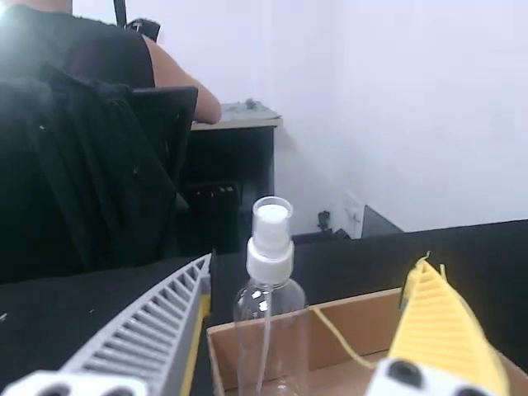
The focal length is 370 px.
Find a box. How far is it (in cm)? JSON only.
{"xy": [367, 318], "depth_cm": 26.6}
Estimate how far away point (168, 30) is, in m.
1.64
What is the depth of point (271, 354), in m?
0.20
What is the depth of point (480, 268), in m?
0.43
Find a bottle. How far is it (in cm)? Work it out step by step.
Pixel: (270, 311)
Edge pixels: (237, 296), (304, 296)
Span in pixels = 304 - 237 = 67 px
Actual span ≈ 3.8 cm
Depth = focal length * actual span / span in pixels = 370 * 3.8 / 67 = 21.0 cm
